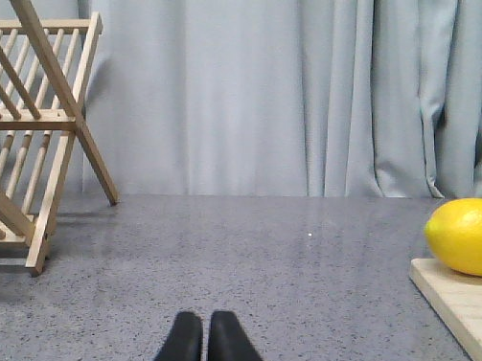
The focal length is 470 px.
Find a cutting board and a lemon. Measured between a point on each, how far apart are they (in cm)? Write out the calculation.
Cutting board: at (472, 305), depth ≈ 35.0 cm
Lemon: at (469, 230), depth ≈ 37.4 cm
Offset across the image ≈ 5.6 cm
Depth offset = 37.4 − 35.0 = 2.4 cm
Straight-line distance = √(offset across the image² + depth offset²) = √(5.6² + 2.4²) = 6.1 cm
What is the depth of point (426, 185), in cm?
74.1
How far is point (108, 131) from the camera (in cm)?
76.0
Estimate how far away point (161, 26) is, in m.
0.72
